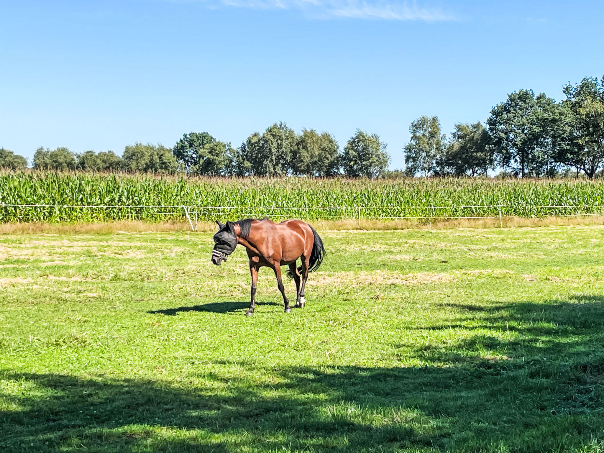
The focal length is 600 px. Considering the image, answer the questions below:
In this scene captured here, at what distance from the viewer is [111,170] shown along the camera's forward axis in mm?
39688

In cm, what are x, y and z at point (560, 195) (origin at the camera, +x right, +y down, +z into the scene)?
(2077, -250, 4797)

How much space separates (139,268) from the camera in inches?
784

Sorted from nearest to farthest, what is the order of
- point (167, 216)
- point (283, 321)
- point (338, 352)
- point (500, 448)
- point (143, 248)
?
point (500, 448) < point (338, 352) < point (283, 321) < point (143, 248) < point (167, 216)

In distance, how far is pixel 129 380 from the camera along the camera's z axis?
793 centimetres

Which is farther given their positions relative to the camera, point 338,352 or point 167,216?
point 167,216

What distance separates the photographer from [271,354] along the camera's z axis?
361 inches

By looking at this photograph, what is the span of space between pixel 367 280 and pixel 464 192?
31.7 meters

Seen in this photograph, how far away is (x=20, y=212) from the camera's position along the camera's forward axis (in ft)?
108

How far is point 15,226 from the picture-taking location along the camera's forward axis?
30141 mm

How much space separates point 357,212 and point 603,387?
1401 inches

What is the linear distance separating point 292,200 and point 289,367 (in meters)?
33.8

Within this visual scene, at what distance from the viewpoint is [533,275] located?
17750mm

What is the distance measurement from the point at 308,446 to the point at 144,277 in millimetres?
14183

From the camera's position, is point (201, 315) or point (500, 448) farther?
point (201, 315)

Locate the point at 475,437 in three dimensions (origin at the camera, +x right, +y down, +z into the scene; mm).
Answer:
(1482, 1802, 5098)

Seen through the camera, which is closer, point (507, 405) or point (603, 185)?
point (507, 405)

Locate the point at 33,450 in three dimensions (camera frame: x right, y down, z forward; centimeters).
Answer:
(-237, 198, 527)

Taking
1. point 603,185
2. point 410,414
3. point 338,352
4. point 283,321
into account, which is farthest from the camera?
point 603,185

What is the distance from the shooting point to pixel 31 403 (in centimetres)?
686

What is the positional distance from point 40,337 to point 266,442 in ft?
21.5

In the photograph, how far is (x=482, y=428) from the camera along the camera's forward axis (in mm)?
5383

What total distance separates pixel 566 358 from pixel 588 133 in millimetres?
81053
